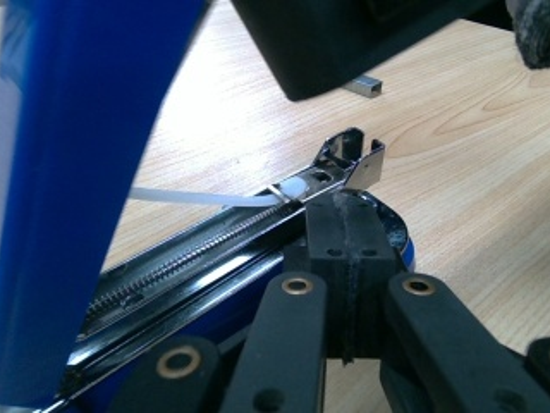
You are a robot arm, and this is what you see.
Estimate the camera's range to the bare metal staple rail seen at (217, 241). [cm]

9.2 cm

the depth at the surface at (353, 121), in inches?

8.3 in

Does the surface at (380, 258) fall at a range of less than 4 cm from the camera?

no

